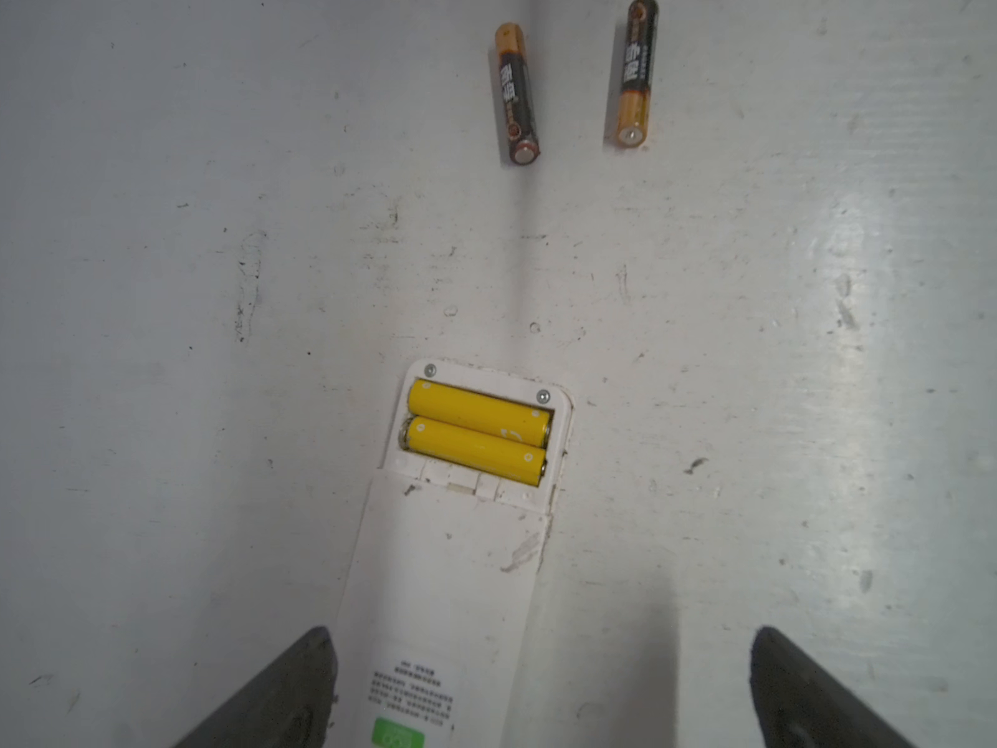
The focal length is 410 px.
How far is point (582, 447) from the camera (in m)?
0.13
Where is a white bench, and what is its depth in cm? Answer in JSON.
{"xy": [151, 325], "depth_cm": 16.5}
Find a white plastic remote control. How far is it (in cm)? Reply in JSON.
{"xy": [448, 583], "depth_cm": 13.4}
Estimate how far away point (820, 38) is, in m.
0.14
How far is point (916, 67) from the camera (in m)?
0.13
